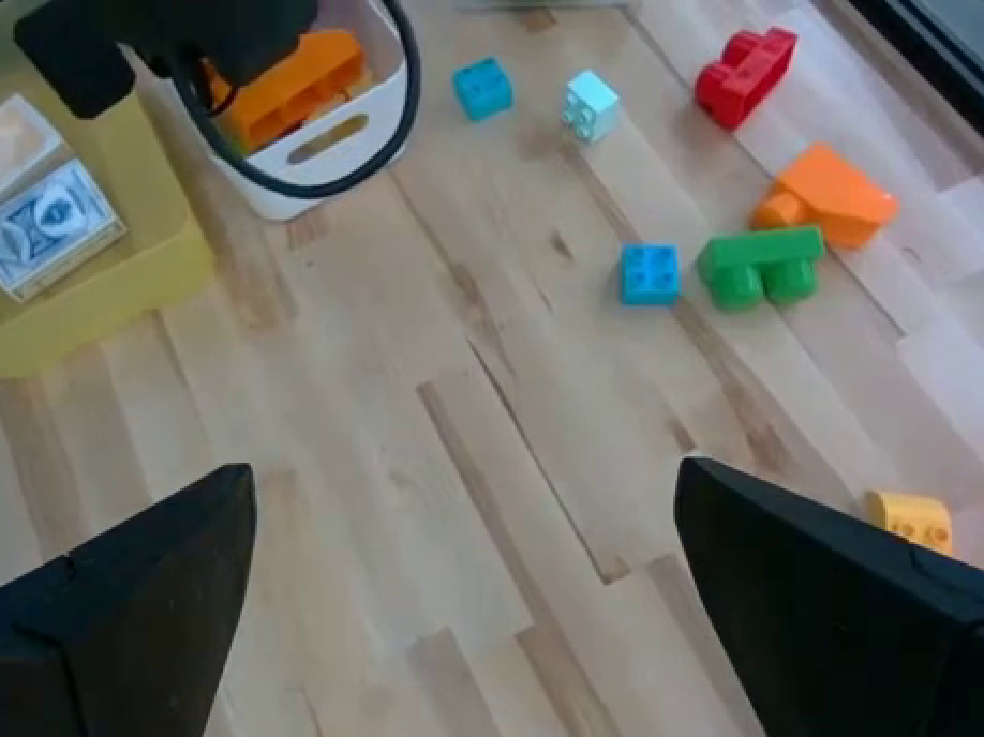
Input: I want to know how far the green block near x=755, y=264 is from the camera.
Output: About 40.8 centimetres.
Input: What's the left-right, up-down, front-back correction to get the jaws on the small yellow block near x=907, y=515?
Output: Right: 24.7 centimetres, then down: 13.8 centimetres, then forward: 21.9 centimetres.
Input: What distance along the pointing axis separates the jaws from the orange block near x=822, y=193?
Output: About 33.3 centimetres.
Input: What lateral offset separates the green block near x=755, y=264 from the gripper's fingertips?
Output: Right: 18.8 centimetres.
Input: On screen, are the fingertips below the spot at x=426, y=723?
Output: No.
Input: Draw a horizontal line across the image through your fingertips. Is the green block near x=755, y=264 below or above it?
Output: Above.
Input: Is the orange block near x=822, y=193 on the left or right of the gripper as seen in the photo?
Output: Right.
